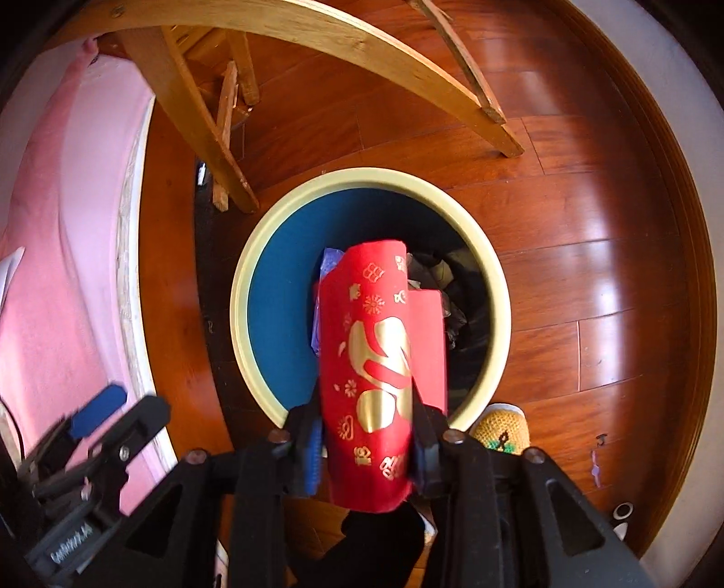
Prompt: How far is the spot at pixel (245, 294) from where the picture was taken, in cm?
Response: 24.2

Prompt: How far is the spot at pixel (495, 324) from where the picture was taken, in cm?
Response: 18.0

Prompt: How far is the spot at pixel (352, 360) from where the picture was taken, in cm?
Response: 8.4

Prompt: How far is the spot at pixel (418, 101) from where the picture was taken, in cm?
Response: 40.8

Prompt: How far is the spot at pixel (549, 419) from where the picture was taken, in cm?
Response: 38.2

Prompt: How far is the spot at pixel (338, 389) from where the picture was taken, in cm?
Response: 8.6

